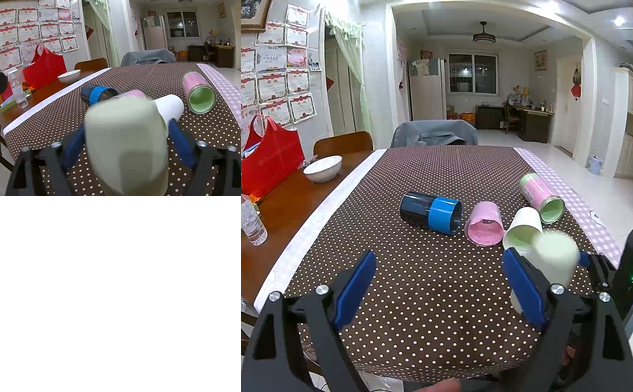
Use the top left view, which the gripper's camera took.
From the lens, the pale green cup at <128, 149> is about 2.9 inches away.
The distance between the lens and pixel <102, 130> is 3.1 inches.
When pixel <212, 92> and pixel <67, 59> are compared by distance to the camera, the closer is pixel <212, 92>.
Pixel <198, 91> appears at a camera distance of 8.4 inches.
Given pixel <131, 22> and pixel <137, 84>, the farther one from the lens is pixel <131, 22>.
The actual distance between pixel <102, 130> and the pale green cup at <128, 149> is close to 0.8 inches.
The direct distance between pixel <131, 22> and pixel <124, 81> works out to 92.2 inches.
